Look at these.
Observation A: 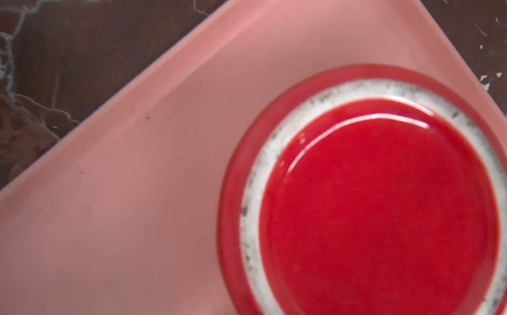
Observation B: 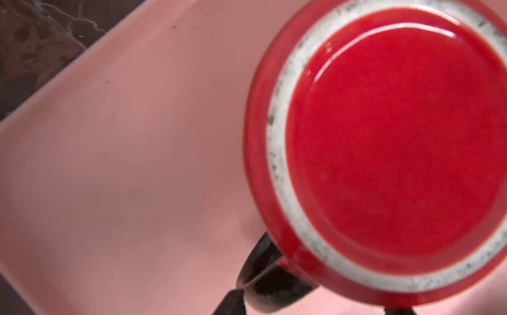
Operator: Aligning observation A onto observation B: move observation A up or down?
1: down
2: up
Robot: 2: up
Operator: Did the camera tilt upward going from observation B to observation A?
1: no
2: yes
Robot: 2: yes
